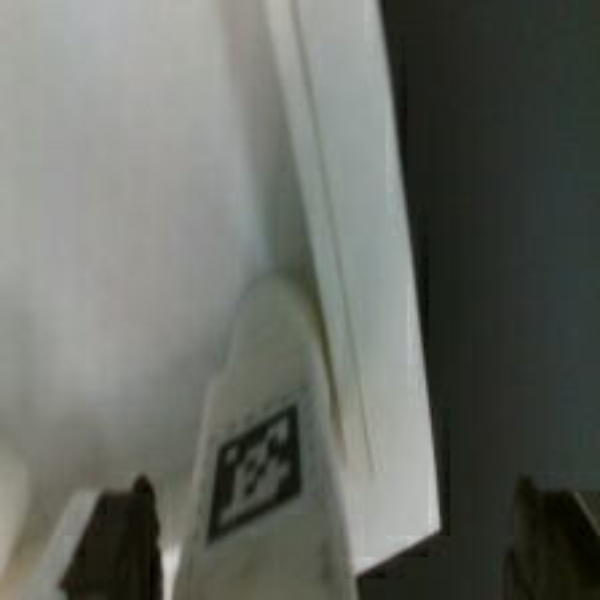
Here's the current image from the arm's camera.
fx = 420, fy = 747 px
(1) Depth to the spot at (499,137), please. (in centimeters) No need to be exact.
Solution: 15
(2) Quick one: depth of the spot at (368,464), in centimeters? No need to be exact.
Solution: 14
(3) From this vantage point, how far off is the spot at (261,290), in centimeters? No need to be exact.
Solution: 15
